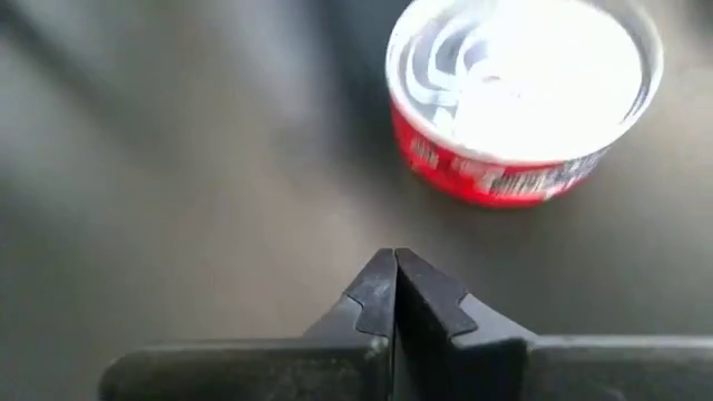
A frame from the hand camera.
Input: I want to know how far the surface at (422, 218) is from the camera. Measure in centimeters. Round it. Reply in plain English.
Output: The surface at (422, 218) has a depth from the camera of 13 centimeters.
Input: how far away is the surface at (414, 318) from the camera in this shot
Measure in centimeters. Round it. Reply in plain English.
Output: Along the camera's viewing axis, the surface at (414, 318) is 8 centimeters out.
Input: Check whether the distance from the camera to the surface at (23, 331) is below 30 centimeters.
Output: Yes.
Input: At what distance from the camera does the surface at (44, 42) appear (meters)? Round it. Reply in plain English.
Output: The distance from the camera to the surface at (44, 42) is 0.22 meters.
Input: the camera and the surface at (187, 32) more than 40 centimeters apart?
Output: No.
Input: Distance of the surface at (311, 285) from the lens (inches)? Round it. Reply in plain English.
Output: The camera is separated from the surface at (311, 285) by 5 inches.
